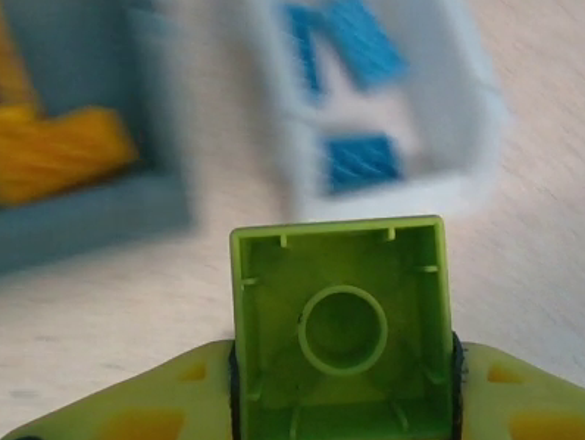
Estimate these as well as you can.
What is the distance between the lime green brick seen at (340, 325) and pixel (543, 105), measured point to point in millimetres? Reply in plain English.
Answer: Just about 378 millimeters.
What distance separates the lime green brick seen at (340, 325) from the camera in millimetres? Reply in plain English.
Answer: The camera is 89 millimeters from the lime green brick seen at (340, 325).
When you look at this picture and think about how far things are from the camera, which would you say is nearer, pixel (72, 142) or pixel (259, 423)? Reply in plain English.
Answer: Pixel (259, 423).
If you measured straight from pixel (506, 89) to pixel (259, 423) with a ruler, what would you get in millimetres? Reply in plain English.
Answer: About 389 millimeters, straight-line.
